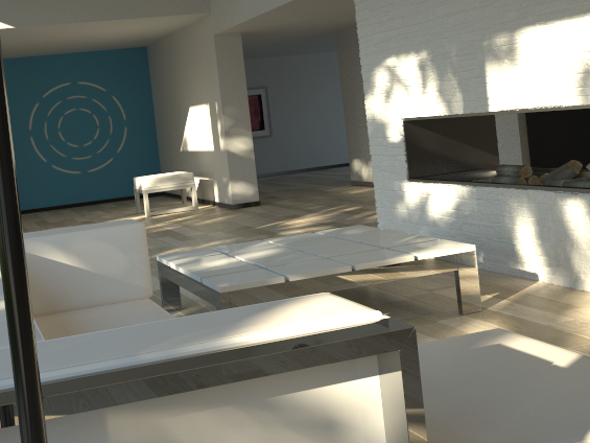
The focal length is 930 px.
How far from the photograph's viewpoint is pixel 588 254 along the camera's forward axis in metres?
4.50

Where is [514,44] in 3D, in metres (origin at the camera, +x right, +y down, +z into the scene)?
(1.12, -0.91, 4.77)

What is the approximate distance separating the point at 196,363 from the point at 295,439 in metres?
0.24

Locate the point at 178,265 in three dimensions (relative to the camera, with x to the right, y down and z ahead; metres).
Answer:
(-0.58, 0.22, 4.58)

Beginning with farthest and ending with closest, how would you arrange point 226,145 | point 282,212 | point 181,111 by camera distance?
point 181,111
point 226,145
point 282,212

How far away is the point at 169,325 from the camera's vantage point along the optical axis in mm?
1610

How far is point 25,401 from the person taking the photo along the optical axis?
885mm

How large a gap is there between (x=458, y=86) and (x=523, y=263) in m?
1.06

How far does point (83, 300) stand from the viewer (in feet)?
11.0

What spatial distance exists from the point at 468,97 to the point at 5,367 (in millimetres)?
4154

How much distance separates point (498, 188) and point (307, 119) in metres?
10.5

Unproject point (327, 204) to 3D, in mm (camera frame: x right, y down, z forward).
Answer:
(336, -186, 9828)

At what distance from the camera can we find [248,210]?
10041 millimetres

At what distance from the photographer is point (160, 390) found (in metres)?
1.34

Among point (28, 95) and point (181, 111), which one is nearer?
point (181, 111)

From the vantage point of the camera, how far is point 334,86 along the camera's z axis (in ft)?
51.0

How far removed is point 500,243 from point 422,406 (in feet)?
12.4

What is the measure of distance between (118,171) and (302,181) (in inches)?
105

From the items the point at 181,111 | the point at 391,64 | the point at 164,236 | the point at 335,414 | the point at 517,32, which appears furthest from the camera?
the point at 181,111

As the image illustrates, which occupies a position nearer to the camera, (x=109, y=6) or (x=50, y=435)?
(x=50, y=435)

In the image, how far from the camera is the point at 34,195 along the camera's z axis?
42.2 ft

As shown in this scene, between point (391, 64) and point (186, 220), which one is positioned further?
point (186, 220)

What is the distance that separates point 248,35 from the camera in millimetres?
10605
